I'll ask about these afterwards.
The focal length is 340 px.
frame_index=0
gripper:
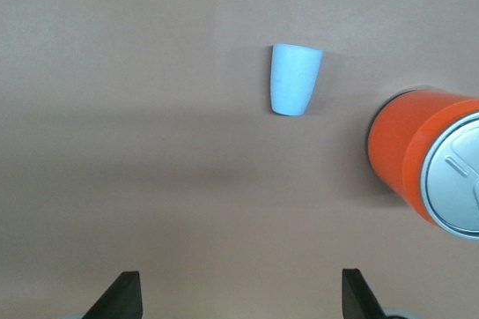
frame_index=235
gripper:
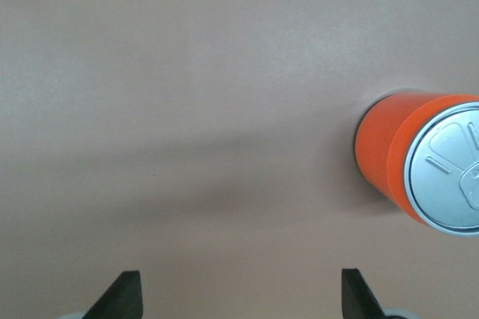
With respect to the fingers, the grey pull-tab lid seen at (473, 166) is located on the right.
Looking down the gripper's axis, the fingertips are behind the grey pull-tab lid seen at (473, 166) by 24 cm.
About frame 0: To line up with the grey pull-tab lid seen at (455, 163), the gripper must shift right.
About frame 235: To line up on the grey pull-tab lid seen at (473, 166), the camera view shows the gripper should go up.
